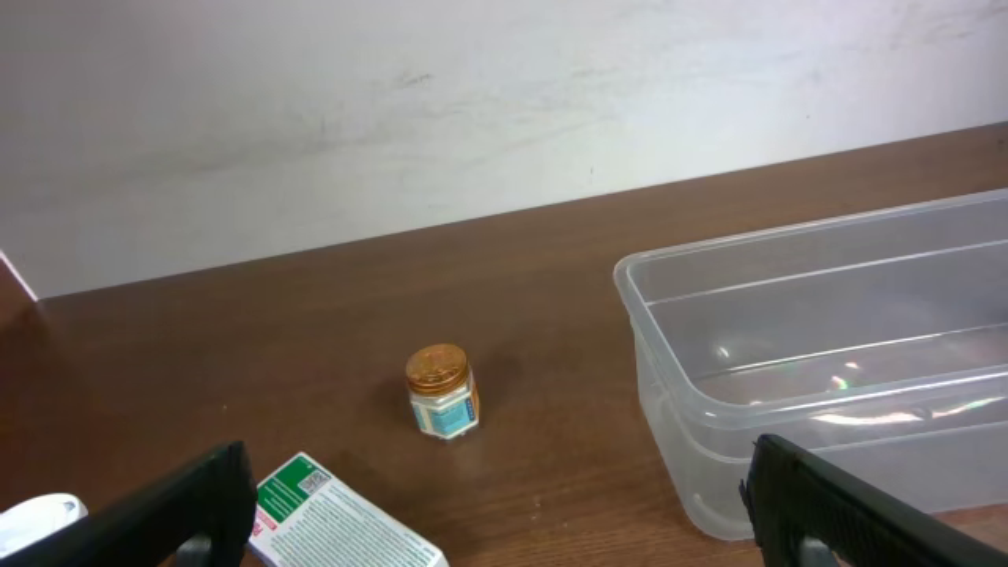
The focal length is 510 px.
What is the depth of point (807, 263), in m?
0.324
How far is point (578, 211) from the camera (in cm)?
60.6
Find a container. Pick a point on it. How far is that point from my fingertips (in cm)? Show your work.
Where the fingertips would meet: at (501, 466), depth ≈ 9.5 cm
Container: at (438, 370), depth ≈ 31.3 cm
Forward = object depth - fingertip depth = 31.3 - 9.5 = 21.8 cm
Right of the fingertips ≈ -4.1 cm
Down from the fingertips ≈ 1.9 cm
Distance = √(forward² + right² + down²) = √(21.8² + (-4.1)² + 1.9²) = 22.3 cm
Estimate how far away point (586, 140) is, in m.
0.599
